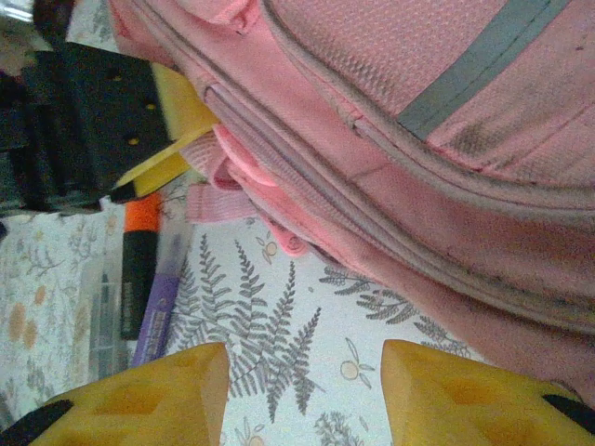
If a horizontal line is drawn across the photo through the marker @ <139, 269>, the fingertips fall below it.
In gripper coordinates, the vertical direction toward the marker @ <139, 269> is down.
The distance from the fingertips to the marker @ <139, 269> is 7.3 inches.
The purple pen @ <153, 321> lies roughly 6.5 inches from the fingertips.
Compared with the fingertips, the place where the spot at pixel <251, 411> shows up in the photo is lower.
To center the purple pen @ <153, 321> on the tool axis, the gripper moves 3.6 inches left and 3.2 inches down.
